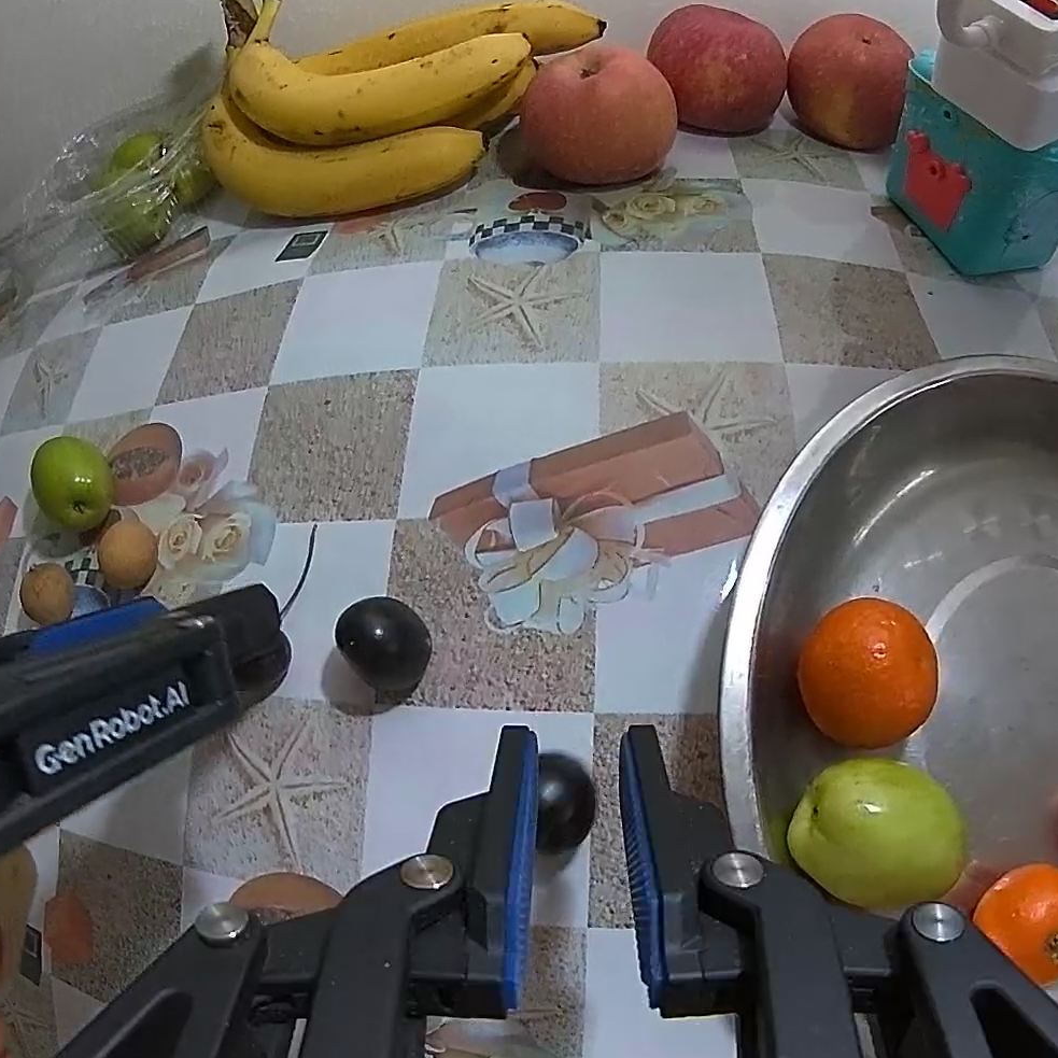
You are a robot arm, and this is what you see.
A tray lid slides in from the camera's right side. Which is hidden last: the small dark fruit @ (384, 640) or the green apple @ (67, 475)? the green apple
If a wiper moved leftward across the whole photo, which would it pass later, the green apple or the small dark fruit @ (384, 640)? the green apple
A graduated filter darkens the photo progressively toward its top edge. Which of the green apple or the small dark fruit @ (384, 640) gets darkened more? the green apple
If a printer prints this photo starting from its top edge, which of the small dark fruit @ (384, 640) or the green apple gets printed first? the green apple
